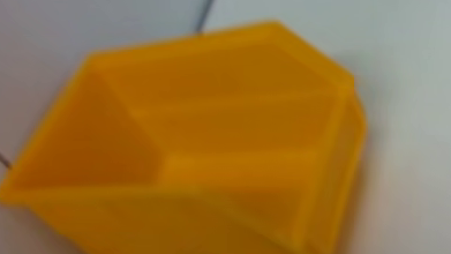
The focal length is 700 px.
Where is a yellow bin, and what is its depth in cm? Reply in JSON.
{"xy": [194, 154], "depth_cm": 60.7}
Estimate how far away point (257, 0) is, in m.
0.766
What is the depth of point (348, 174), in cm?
46.8
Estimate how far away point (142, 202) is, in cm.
43.0
